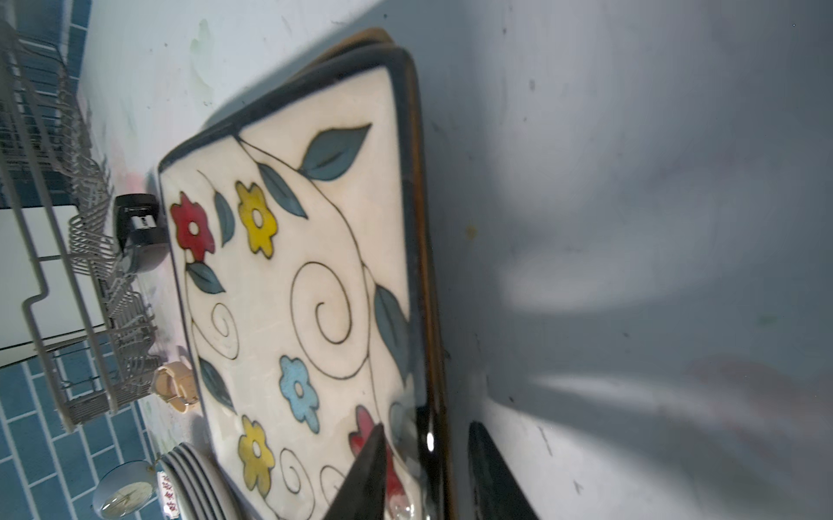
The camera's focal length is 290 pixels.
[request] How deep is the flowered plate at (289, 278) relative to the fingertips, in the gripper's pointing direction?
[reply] 1.9 inches
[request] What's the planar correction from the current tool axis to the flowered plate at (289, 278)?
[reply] left by 2.3 inches, up by 1.1 inches
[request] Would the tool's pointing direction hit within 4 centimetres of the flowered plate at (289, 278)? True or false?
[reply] false
